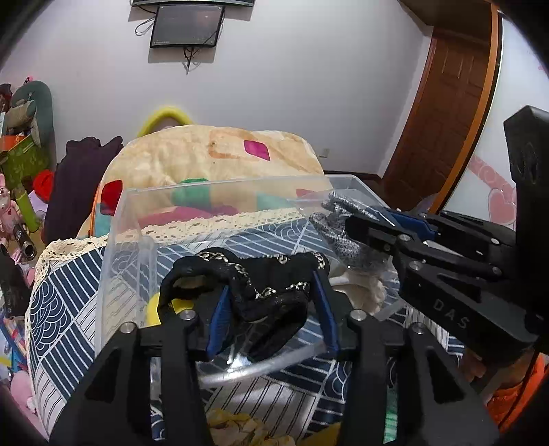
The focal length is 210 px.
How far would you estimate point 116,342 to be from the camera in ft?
0.18

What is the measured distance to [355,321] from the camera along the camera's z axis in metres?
0.07

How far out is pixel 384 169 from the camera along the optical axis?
2.10m

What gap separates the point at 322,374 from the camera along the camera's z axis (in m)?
0.13

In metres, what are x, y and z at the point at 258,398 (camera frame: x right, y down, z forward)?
(-0.012, 0.130, 0.114)

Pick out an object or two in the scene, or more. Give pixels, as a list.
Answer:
- wooden door [443,113]
- clear plastic box [113,247]

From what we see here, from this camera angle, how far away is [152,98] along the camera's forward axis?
0.97 metres

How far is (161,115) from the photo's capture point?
3.449 feet

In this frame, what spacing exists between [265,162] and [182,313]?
56.9 centimetres

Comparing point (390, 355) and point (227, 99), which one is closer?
point (390, 355)

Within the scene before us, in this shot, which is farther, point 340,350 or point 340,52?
point 340,52

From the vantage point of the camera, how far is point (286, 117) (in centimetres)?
141.6

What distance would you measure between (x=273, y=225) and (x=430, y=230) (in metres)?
0.18

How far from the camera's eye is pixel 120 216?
12.9 centimetres

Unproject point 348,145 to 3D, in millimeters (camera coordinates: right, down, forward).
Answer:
(681, -710, 1785)

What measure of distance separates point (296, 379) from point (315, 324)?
0.05m

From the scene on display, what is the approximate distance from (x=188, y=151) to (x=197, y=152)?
27mm

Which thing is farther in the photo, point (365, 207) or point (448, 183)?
point (448, 183)
